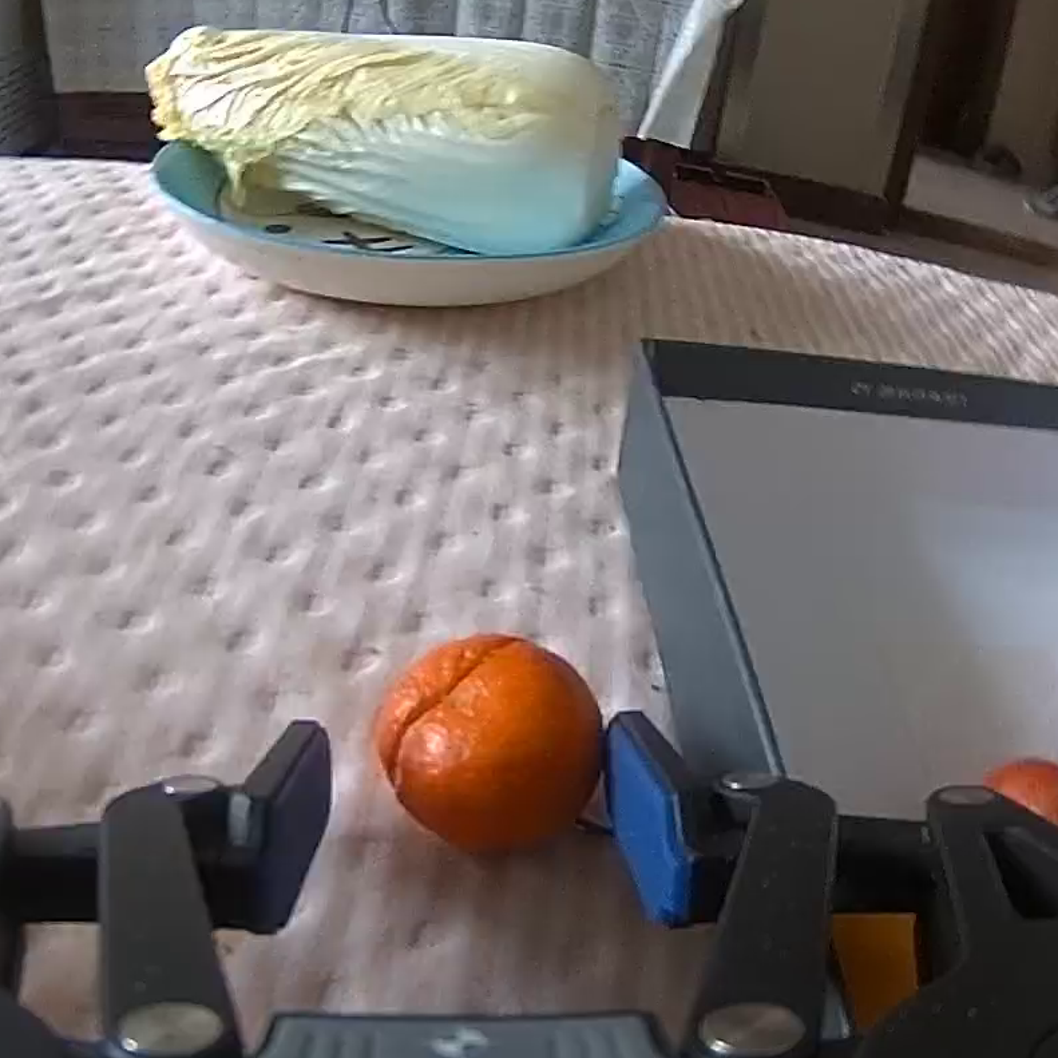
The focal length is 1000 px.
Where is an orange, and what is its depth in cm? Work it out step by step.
Position in the image: (490, 737)
Opposite edges: (486, 634), (486, 854)
Size in the image = 854 - 634 = 220 px
Physical size: about 3.7 cm
Distance = focal length * physical size / size in the image = 1000 * 3.7 / 220 = 16.8 cm
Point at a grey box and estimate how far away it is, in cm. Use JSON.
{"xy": [697, 590], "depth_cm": 18.3}
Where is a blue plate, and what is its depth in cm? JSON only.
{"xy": [411, 266], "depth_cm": 30.7}
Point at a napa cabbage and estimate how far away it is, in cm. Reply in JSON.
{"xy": [392, 126], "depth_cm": 34.5}
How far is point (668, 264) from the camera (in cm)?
40.4
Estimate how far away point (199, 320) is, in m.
0.33
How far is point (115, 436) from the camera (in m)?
0.27
